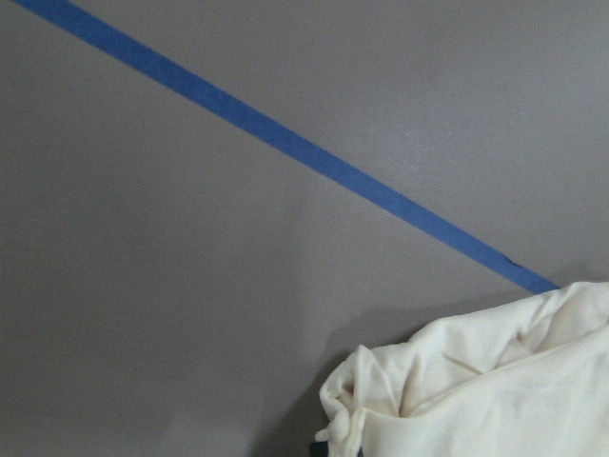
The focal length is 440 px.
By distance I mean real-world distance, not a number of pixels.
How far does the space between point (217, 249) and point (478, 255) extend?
0.12 m

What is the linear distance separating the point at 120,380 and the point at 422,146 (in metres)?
0.16

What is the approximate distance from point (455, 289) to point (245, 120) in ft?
0.40

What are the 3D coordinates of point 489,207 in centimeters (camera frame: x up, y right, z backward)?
(1.2, 9.0, -21.6)

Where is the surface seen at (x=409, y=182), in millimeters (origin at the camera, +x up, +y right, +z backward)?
(22, 48, -202)

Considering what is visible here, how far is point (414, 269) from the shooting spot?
0.20 meters

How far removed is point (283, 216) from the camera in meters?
0.18

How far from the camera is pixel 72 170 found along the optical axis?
0.502 feet

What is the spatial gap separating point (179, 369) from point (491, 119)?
187mm

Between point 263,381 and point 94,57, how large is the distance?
13.4cm

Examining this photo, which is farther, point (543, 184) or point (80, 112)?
point (543, 184)

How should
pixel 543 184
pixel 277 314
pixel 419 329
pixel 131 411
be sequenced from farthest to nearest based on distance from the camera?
pixel 543 184, pixel 419 329, pixel 277 314, pixel 131 411

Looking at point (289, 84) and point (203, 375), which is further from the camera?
point (289, 84)

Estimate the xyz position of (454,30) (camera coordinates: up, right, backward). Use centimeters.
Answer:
(10.0, 7.5, -22.2)

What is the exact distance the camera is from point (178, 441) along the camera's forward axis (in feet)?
0.52

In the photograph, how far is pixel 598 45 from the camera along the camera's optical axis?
0.861ft

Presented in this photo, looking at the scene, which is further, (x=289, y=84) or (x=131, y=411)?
(x=289, y=84)

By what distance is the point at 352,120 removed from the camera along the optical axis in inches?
7.67

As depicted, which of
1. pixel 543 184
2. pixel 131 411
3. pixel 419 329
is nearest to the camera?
pixel 131 411

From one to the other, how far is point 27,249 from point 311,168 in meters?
0.11

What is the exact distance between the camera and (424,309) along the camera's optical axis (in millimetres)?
198

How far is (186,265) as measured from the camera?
0.538ft

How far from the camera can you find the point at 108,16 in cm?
16.2
